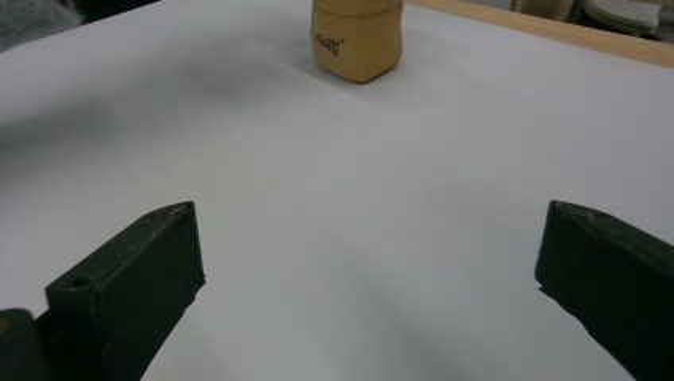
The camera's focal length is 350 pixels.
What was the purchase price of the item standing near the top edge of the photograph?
The photograph cannot show its price.
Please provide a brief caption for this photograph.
Open gripper above a mostly empty tabletop
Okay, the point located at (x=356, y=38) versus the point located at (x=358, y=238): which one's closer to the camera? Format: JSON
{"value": "point located at (x=358, y=238)"}
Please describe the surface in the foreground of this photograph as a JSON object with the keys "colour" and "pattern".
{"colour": "white", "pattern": "plain"}
